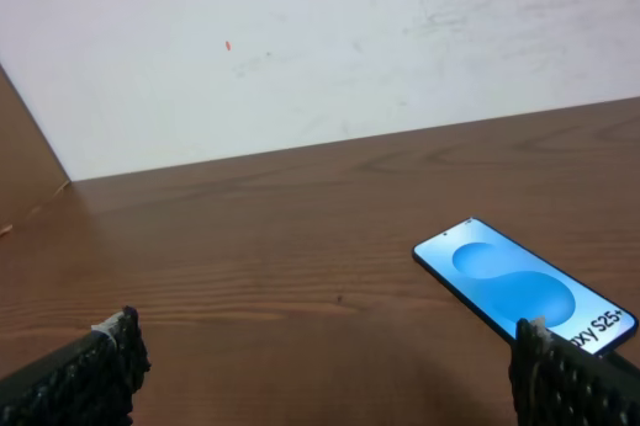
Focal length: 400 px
The phone is positioned to the gripper's right.
The approach-axis offset between the TCP and the phone is 168 millimetres.
